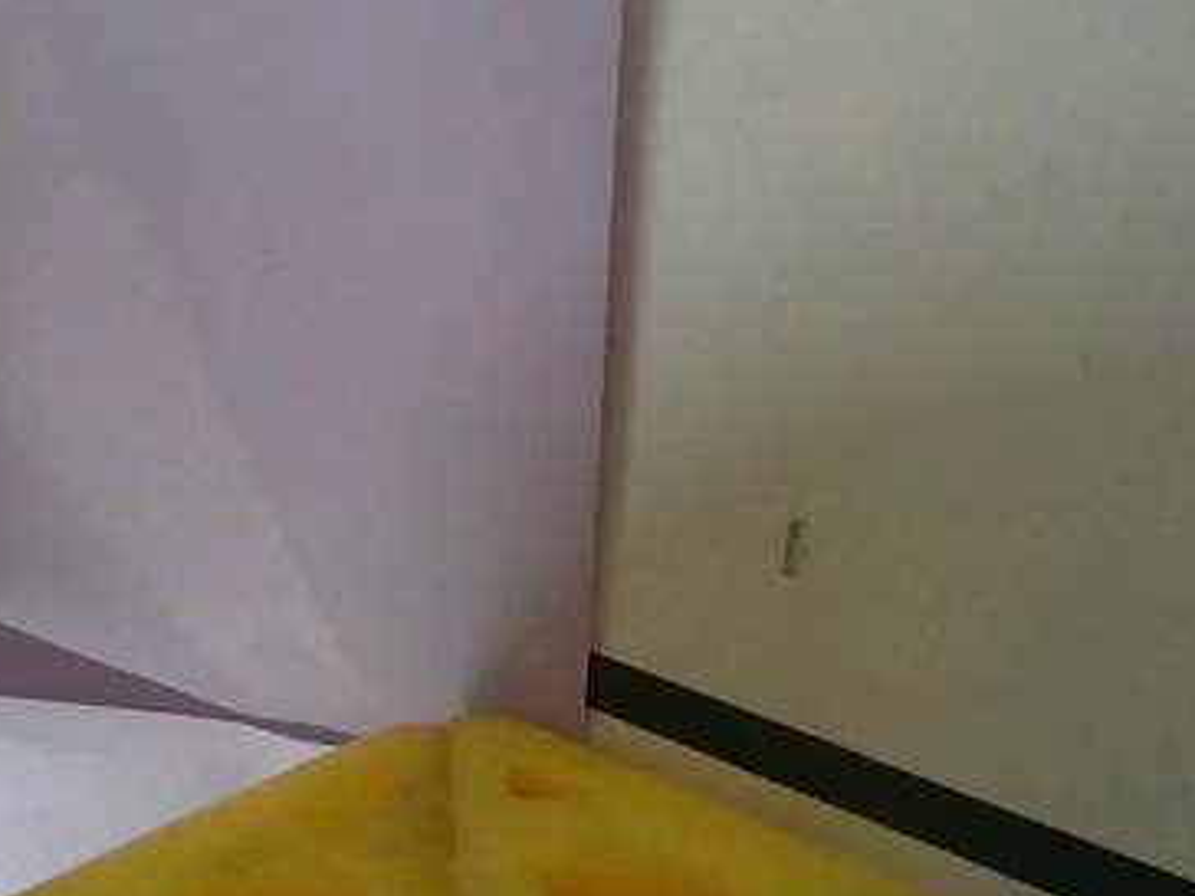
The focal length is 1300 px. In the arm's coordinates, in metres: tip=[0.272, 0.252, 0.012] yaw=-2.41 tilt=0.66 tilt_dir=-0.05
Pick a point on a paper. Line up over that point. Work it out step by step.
Paper: at (132, 451)
Where the gripper would land: (464, 782)
Error right in the image ≈ -0.030 m
Error up in the image ≈ 0.023 m
Image right, in the arm's axes = (cos(yaw), sin(yaw)) = (cos(-2.41), sin(-2.41)) = (-0.744, -0.668)
Image up, in the arm's axes = (-sin(yaw), cos(yaw)) = (0.668, -0.744)
Move = error right × image right + error up × image up = -0.030 × (-0.744, -0.668) + 0.023 × (0.668, -0.744) = (0.038, 0.003) m
Target = tip + move = (0.272, 0.252) + (0.038, 0.003) = (0.310, 0.255) m
Length of the move = √(0.038² + 0.003²) = 0.038 m
Lined up before the move (within 0.02 m)? 0.038 ≥ 0.02, so no
